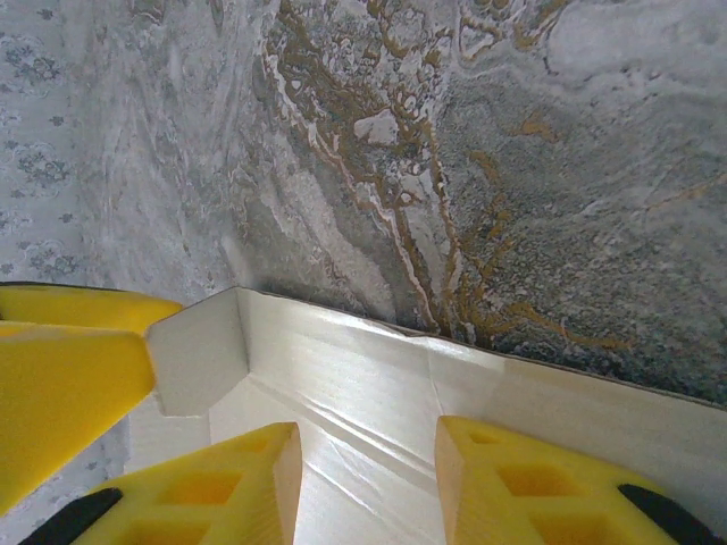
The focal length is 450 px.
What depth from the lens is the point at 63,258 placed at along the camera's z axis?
1.820 ft

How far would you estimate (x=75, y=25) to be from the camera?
0.412 metres

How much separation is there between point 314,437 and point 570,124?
0.118 metres

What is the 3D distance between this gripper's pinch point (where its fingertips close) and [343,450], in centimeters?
4.5

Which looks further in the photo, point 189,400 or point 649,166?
point 189,400

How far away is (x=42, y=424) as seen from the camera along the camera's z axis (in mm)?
84

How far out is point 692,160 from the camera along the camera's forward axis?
0.061m

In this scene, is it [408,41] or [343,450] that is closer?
[408,41]

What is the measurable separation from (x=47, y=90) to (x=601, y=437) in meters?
0.652

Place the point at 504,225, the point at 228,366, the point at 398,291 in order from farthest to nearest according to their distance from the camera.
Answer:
the point at 228,366
the point at 398,291
the point at 504,225

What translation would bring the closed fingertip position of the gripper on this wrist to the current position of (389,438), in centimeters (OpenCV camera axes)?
(0.5, 0.8, 2.4)

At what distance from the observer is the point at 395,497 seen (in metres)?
0.119

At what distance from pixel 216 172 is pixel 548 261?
15.4 centimetres

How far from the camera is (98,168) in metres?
0.401

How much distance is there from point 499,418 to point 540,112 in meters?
0.059

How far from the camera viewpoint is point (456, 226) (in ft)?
0.310

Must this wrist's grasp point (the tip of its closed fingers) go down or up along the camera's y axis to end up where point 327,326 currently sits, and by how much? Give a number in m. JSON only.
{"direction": "up", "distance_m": 0.020}

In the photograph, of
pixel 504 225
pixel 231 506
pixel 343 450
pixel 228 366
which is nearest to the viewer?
pixel 231 506

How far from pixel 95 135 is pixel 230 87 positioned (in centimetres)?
29.5

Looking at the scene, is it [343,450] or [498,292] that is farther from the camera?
[343,450]

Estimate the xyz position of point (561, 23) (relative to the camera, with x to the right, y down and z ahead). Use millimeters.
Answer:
(33, -42, 73)

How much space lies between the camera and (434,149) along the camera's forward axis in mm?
97

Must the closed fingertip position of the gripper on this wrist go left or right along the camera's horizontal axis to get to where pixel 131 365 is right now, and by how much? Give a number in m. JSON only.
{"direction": "left", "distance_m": 0.054}

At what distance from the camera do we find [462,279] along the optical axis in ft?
0.311

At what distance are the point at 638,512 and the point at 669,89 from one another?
5.8cm

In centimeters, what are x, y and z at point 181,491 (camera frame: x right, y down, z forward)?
(-2.9, 3.5, 7.0)

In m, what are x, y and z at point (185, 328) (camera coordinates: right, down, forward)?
(-0.058, 0.018, 0.143)
